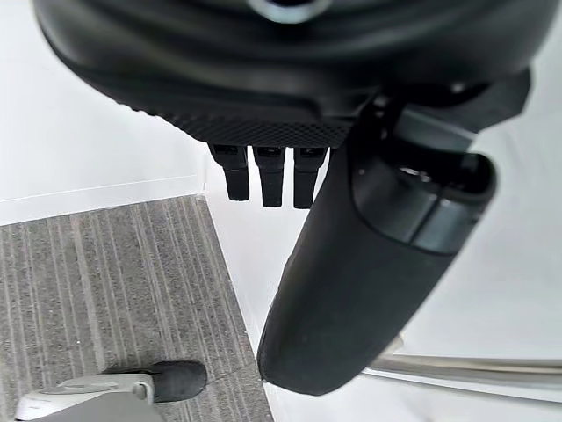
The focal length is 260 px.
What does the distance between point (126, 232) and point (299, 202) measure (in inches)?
22.53

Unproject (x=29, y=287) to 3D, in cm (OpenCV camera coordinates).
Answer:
(-50.9, 12.1, 49.4)

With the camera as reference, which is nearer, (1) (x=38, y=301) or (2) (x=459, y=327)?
(2) (x=459, y=327)

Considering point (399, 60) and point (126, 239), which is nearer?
point (399, 60)

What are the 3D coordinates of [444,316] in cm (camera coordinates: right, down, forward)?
(8.8, 5.4, 15.5)

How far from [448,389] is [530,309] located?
7.2 centimetres

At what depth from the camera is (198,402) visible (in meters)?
0.525

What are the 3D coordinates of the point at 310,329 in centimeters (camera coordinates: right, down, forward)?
(0.3, 2.2, 5.6)

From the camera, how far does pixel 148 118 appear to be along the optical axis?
0.405 meters

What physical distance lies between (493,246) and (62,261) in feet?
2.287

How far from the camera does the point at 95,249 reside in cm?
55.5

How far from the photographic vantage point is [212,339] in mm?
575

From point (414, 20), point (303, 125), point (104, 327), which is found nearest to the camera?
point (414, 20)

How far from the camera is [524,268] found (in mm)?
117

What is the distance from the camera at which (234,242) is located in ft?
1.732

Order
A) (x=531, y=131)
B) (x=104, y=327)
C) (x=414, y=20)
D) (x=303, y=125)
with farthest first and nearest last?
(x=104, y=327) > (x=531, y=131) > (x=303, y=125) > (x=414, y=20)

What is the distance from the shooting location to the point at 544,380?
93 mm

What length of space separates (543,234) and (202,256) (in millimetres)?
617

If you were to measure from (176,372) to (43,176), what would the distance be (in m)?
0.427

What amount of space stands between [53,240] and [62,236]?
0.018m

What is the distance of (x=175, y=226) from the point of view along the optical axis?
2.066 feet

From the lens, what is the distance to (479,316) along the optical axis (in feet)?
0.454

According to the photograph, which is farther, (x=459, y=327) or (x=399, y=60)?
(x=459, y=327)
